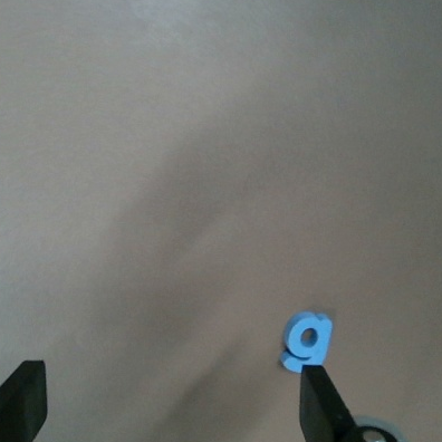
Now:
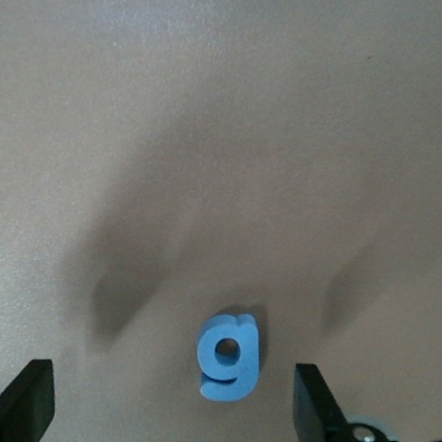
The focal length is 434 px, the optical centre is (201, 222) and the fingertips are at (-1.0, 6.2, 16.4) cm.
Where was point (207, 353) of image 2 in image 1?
[296, 336]
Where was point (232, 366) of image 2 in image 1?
[310, 348]
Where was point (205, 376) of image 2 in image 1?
[289, 354]
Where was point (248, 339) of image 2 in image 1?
[324, 331]
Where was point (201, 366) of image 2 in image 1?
[289, 346]
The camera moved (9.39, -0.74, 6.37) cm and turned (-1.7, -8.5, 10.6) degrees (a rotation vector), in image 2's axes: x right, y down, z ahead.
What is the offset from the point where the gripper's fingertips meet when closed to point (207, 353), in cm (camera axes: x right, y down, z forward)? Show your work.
Same point in image 1: (296, 336)
Lens distortion: small
Corrected for the turn = (296, 336) rotated by (1.7, 8.5, -10.6) degrees = (384, 301)
Shift in x = 384 - 207 = 177 px
Pixels from centre = 384 - 201 = 183 px
Depth = (focal length * move right - pixels from centre * move ahead) / shift = (434 * 9.39 - 183 * 6.37) / 177 = (4075.26 - 1165.71) / 177 = 2909.55 / 177 = 16.4 cm
Right of the camera = (x - centre x) * depth / focal length = (207 - 201) * 16.4 / 434 = 0.2 cm
Down from the camera = (y - centre y) * depth / focal length = (353 - 222) * 16.4 / 434 = 5.0 cm
Offset = (right, down, depth) - fingertips = (0.2, 5.0, 16.4) - (-1.0, 6.2, 16.4) = (1.2, -1.2, 0.0) cm
Between the fingers? maybe
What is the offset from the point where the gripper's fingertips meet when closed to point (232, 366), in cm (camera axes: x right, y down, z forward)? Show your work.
Same point in image 1: (310, 348)
Lens distortion: small
Corrected for the turn = (310, 348) rotated by (1.7, 8.5, -10.6) degrees = (402, 311)
Shift in x = 402 - 232 = 170 px
Pixels from centre = 402 - 201 = 201 px
Depth = (focal length * move right - pixels from centre * move ahead) / shift = (434 * 9.39 - 201 * 6.37) / 170 = (4075.26 - 1280.37) / 170 = 2794.89 / 170 = 16.4 cm
Right of the camera = (x - centre x) * depth / focal length = (232 - 201) * 16.4 / 434 = 1.2 cm
Down from the camera = (y - centre y) * depth / focal length = (366 - 222) * 16.4 / 434 = 5.4 cm
Offset = (right, down, depth) - fingertips = (1.2, 5.4, 16.4) - (-1.0, 6.2, 16.4) = (2.2, -0.8, 0.0) cm
Between the fingers? maybe
